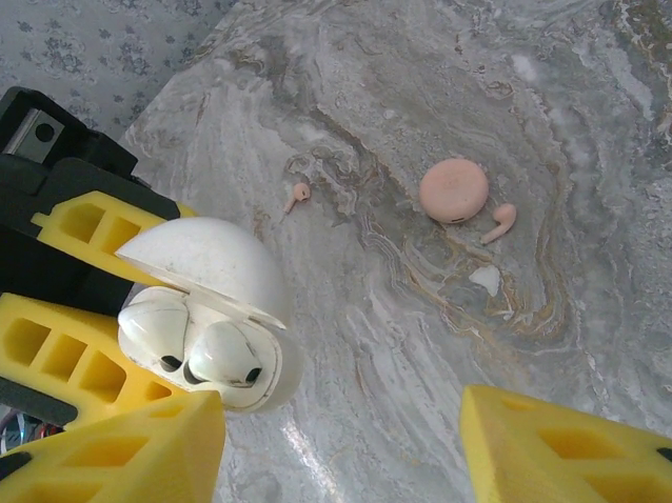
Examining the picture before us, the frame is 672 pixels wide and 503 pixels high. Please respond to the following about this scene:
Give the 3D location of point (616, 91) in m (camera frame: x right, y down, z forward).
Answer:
(0.197, -0.113, 0.285)

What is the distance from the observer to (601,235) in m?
0.255

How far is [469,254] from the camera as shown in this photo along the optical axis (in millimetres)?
290

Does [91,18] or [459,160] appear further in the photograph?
[91,18]

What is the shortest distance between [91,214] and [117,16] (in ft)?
1.877

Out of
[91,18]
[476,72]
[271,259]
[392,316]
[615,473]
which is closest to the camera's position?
[615,473]

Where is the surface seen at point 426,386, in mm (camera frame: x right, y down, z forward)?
(59, 89, 269)

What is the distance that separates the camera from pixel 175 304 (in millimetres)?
99

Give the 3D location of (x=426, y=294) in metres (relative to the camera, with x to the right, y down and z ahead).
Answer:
(0.064, 0.030, 0.293)

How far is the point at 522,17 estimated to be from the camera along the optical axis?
34.5 centimetres

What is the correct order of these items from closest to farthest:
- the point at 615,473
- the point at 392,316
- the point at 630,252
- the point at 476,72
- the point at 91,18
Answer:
the point at 615,473 < the point at 630,252 < the point at 392,316 < the point at 476,72 < the point at 91,18

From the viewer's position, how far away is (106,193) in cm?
11.7

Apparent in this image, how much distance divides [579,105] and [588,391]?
199 millimetres

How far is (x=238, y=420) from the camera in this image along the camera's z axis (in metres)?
0.324

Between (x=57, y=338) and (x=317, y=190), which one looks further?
(x=317, y=190)

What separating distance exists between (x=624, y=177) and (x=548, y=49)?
0.422 feet

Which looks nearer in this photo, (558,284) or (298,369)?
(298,369)

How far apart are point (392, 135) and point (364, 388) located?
213 millimetres

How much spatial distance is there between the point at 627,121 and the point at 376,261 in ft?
0.644

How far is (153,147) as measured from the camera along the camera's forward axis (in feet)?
1.741

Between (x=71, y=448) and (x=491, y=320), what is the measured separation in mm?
247

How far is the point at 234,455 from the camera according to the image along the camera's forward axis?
1.030ft

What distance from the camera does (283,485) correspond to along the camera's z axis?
0.287 m
